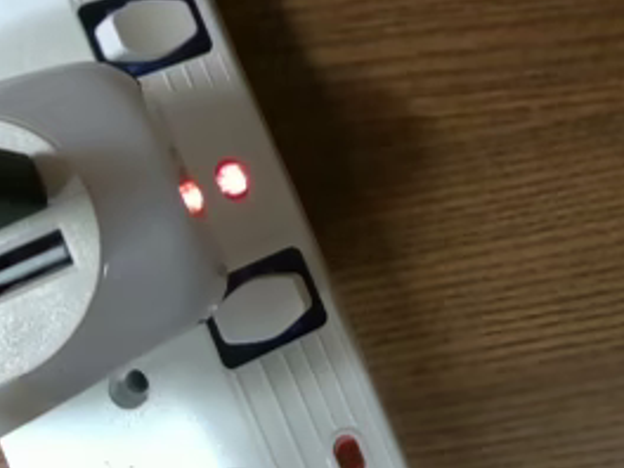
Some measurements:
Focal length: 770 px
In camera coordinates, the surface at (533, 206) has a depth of 158 millimetres.
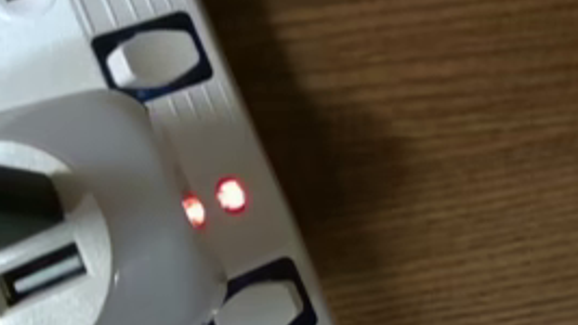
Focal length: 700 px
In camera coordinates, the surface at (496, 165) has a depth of 158 millimetres.
